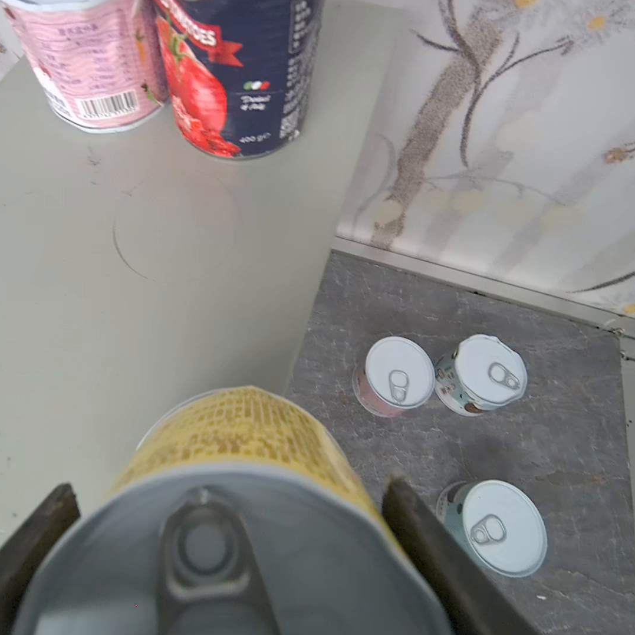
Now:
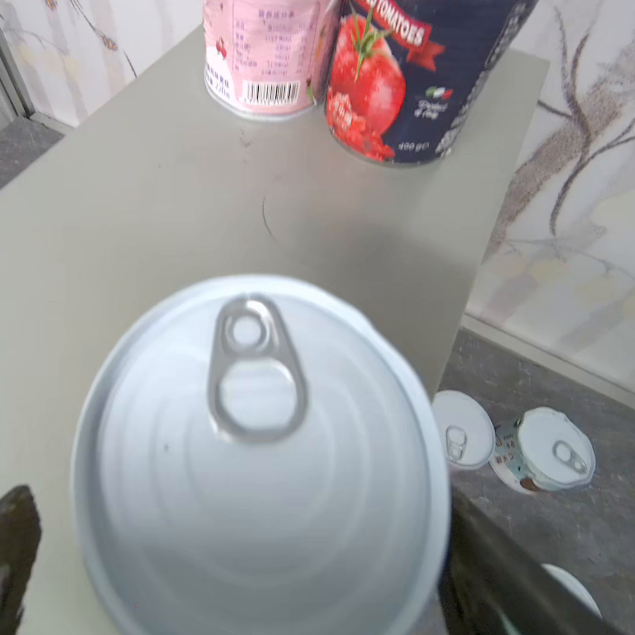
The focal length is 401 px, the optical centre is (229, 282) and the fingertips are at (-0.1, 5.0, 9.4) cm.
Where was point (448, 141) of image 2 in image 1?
[291, 125]
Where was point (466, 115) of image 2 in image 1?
[298, 98]
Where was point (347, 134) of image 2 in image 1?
[192, 135]
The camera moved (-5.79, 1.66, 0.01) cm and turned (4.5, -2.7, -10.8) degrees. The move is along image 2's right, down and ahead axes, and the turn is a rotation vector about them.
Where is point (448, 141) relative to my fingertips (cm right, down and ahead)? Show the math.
Match in image 1: (291, 125)
Lens distortion: small
Corrected for the turn = (291, 125) rotated by (-4.5, 2.7, 10.8) degrees = (334, 175)
Shift in x = 334 - 448 = -114 px
Pixels from centre = 334 - 229 = 105 px
Depth = (focal length × move right - pixels from centre × move ahead) / shift = (401 × (-5.79) - 105 × 0.01) / (-114) = (-2321.79 - 1.05) / (-114) = -2322.84 / (-114) = 20.4 cm
Right of the camera ≈ 11.1 cm
Down from the camera ≈ -6.7 cm
From the fingertips = (right, down, depth) - fingertips = (11.1, -6.7, 20.4) - (-0.1, 5.0, 9.4) = (11.2, -11.7, 11.0) cm
Would closing now pinch that exact spot? no
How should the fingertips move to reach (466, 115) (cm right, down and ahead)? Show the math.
Match in image 1: (298, 98)
Lens distortion: small
Corrected for the turn = (298, 98) rotated by (-4.5, 2.7, 10.8) degrees = (345, 150)
Shift in x = 345 - 466 = -121 px
Pixels from centre = 345 - 229 = 116 px
Depth = (focal length × move right - pixels from centre × move ahead) / shift = (401 × (-5.79) - 116 × 0.01) / (-121) = (-2321.79 - 1.16) / (-121) = -2322.95 / (-121) = 19.2 cm
Right of the camera ≈ 11.3 cm
Down from the camera ≈ -7.5 cm
From the fingertips = (right, down, depth) - fingertips = (11.3, -7.5, 19.2) - (-0.1, 5.0, 9.4) = (11.4, -12.5, 9.8) cm
Would closing now pinch that exact spot? no
